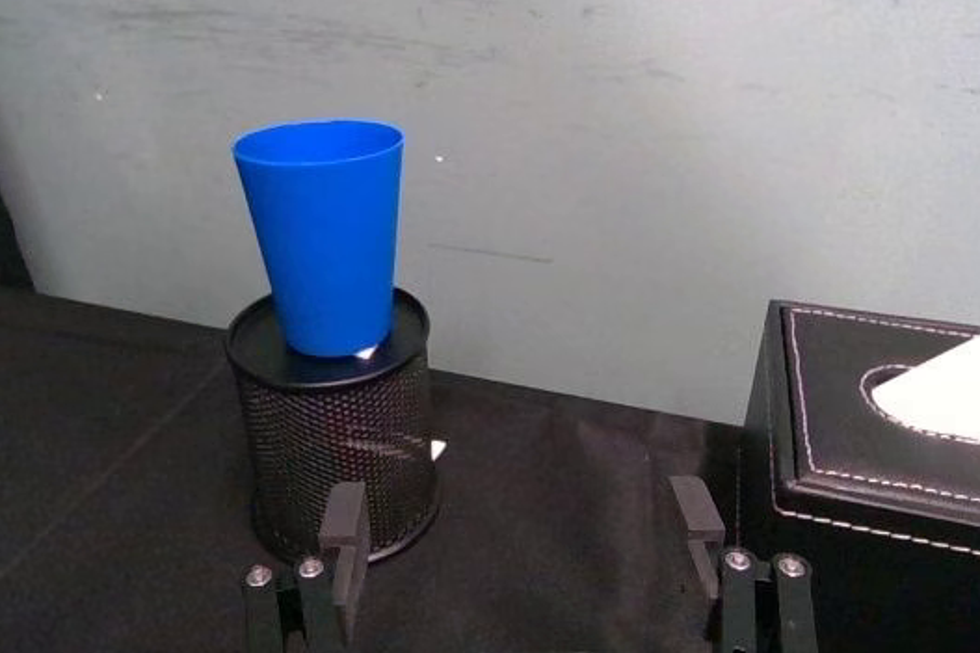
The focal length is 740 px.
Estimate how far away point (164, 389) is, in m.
0.431
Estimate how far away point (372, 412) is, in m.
0.281
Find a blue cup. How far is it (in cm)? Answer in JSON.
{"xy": [318, 181], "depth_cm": 24.8}
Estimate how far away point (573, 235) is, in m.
0.671
